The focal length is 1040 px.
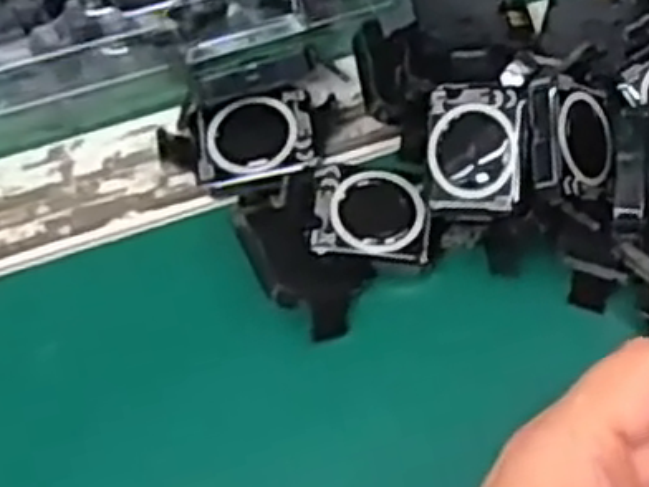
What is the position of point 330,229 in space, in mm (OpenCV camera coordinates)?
(3, -4, 323)

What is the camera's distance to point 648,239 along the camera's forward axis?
11.38 inches

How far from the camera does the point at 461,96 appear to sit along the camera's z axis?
0.31m

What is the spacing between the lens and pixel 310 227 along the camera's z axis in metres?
0.32

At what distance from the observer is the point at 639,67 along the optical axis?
0.32 m

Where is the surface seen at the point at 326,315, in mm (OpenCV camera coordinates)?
(2, 21, 321)

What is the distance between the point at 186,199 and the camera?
35.9 centimetres

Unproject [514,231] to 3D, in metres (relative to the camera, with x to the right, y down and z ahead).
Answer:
(0.056, -0.003, 0.306)

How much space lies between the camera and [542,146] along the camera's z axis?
0.30 m

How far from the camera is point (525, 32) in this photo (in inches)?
13.49

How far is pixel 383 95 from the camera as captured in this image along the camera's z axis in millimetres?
331

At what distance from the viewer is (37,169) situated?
0.37 metres

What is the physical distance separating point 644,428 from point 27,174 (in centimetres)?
22.2
